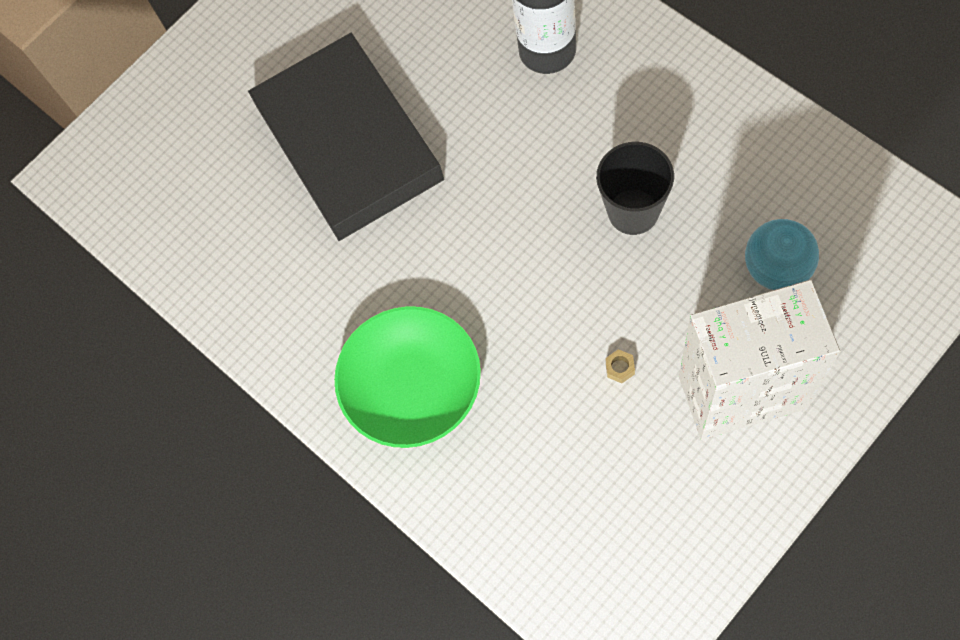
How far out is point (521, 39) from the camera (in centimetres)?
121.2

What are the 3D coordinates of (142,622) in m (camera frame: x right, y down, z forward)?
(-0.544, 0.488, 1.959)

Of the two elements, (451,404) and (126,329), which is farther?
(126,329)

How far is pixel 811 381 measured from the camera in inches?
39.85

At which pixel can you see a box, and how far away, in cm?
(756,359), 95.1 cm

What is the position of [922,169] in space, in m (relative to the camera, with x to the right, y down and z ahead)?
(0.761, -0.259, 2.090)

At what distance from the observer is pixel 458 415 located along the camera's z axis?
43.90 inches

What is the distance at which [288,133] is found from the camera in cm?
121.7

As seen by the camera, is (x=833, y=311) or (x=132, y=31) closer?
(x=833, y=311)

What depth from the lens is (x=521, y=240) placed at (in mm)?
1190

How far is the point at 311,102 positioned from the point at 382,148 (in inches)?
3.65

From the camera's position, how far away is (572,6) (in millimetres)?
1171

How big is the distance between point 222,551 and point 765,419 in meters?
1.154

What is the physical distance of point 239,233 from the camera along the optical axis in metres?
1.223

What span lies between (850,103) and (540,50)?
111.5cm

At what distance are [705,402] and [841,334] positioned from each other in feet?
0.622

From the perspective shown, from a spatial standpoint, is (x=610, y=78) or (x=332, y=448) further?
(x=610, y=78)

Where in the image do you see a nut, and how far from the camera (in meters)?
[622, 357], 1.130 meters

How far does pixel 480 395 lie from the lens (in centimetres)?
114.1
